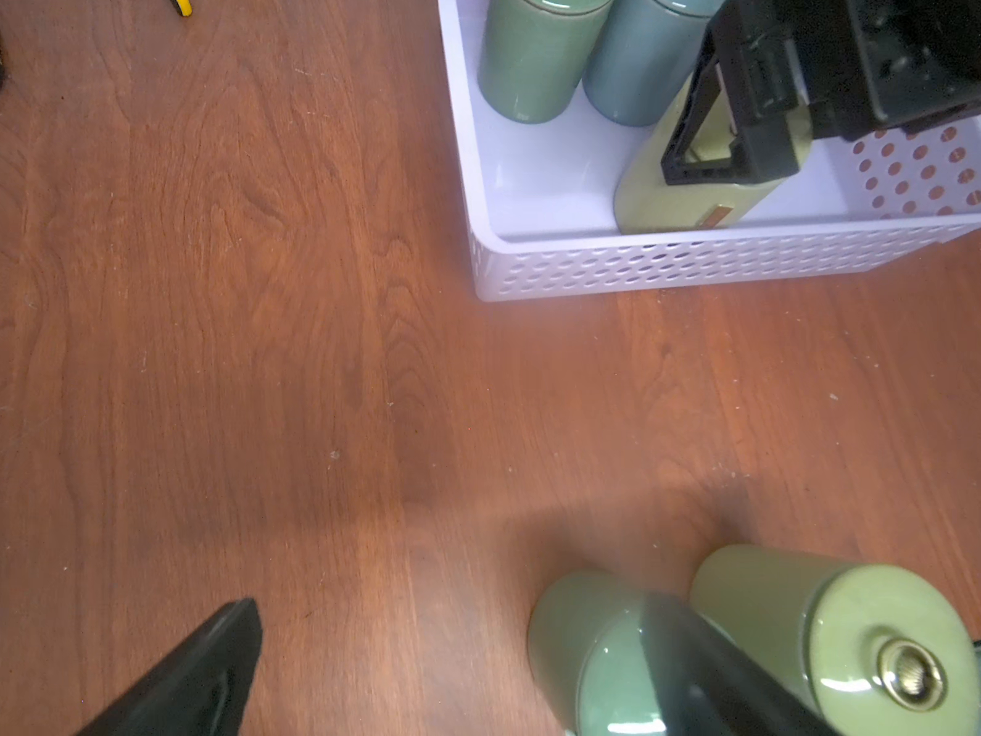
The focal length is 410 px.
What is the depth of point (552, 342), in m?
0.287
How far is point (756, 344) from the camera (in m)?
0.302
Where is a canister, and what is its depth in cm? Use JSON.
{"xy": [539, 29], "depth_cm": 25.7}
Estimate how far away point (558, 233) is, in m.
0.305
